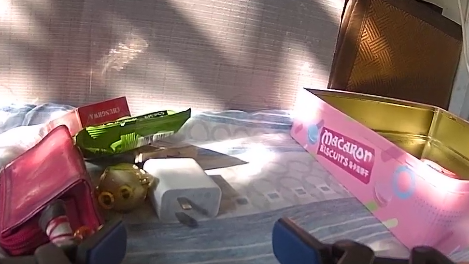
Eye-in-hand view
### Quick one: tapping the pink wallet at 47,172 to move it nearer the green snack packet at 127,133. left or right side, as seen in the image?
Left.

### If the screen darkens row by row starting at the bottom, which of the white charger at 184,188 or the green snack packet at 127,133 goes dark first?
The white charger.

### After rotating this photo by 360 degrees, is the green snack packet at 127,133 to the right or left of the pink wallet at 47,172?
Right.

